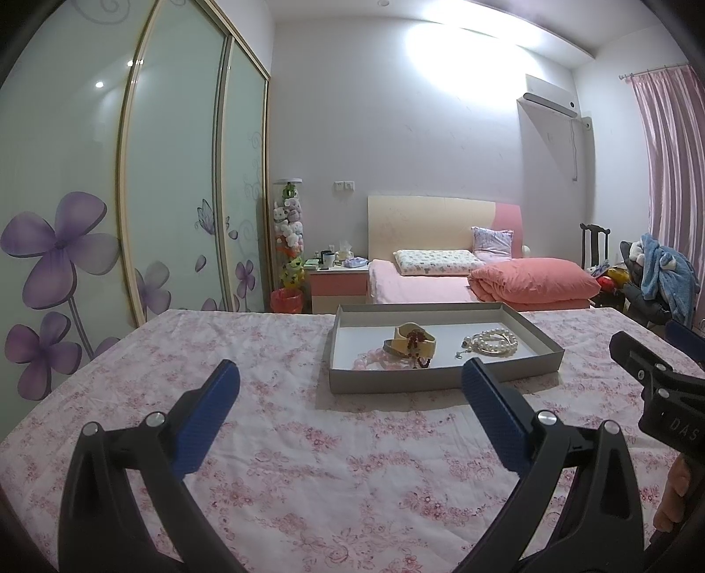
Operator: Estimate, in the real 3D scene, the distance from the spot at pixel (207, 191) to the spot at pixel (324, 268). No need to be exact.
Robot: Approx. 1.1 meters.
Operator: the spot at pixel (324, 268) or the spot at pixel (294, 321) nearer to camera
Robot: The spot at pixel (294, 321).
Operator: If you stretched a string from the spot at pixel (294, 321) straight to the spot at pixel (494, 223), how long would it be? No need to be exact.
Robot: Approx. 2.3 meters.
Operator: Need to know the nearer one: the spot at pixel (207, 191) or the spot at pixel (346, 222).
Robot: The spot at pixel (207, 191).
